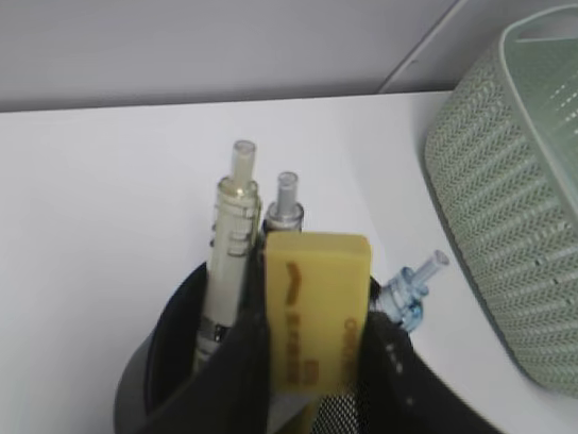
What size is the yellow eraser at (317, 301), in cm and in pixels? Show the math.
Physical size ≈ 3.4 cm
Edge pixels: (317, 233), (317, 394)
Apparent size = 394 - 233 = 161 px
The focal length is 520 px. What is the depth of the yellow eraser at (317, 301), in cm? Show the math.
Depth = focal length · physical size / apparent size = 520 · 3.4 / 161 = 11.0 cm
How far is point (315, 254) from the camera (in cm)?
10.4
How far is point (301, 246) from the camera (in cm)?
10.6
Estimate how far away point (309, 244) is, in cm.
10.7
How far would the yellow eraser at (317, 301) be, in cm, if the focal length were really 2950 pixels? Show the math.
Depth = focal length · physical size / apparent size = 2950 · 3.4 / 161 = 62.3 cm
